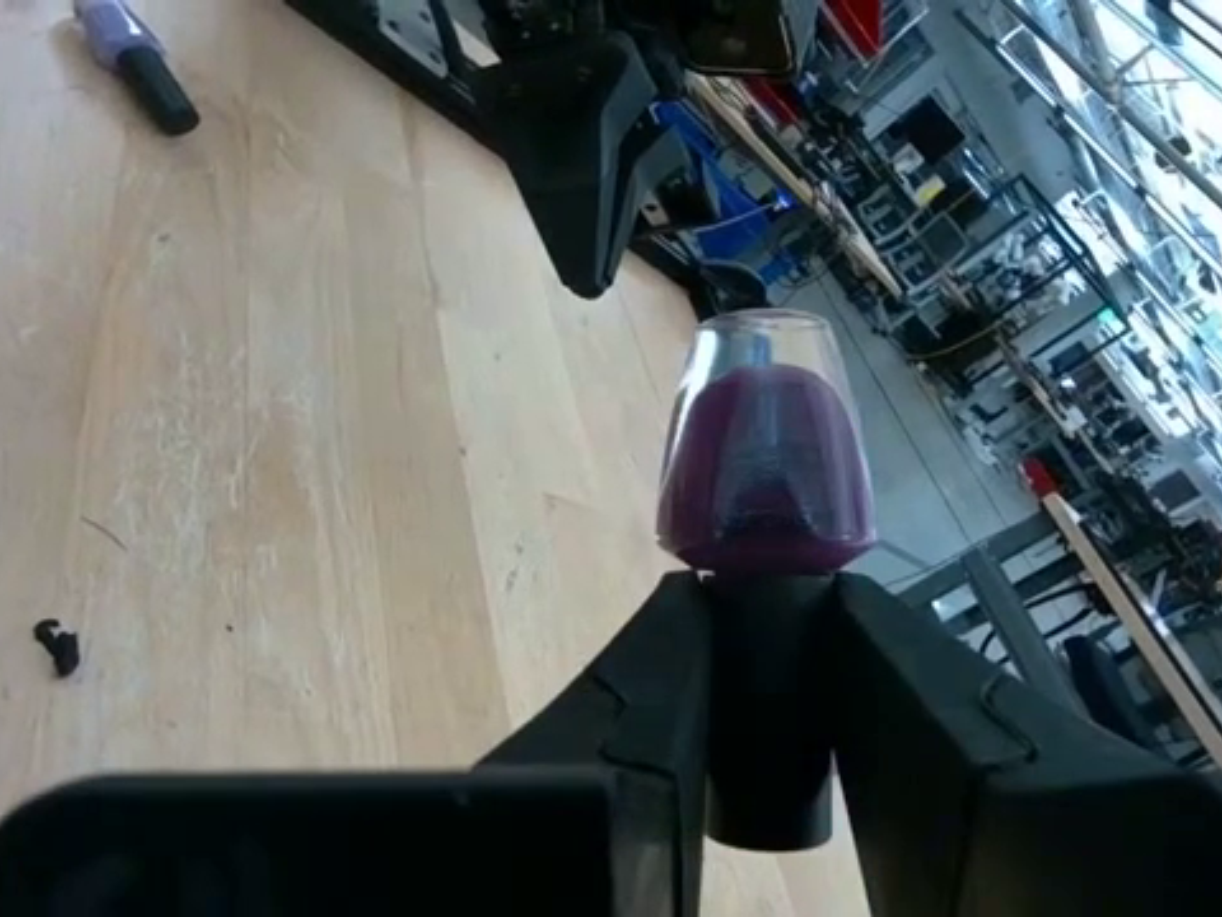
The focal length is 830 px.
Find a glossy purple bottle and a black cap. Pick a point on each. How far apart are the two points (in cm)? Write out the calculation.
Glossy purple bottle: pixel (767, 487), depth ≈ 9.3 cm
Black cap: pixel (141, 64), depth ≈ 32.0 cm
Difference across the image ≈ 27.3 cm
Depth difference = 32.0 − 9.3 = 22.7 cm
Distance = √(difference across the image² + depth difference²) = √(27.3² + 22.7²) = 35.5 cm
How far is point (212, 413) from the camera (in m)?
0.267
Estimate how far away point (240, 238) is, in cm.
32.4
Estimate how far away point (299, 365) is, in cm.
31.1
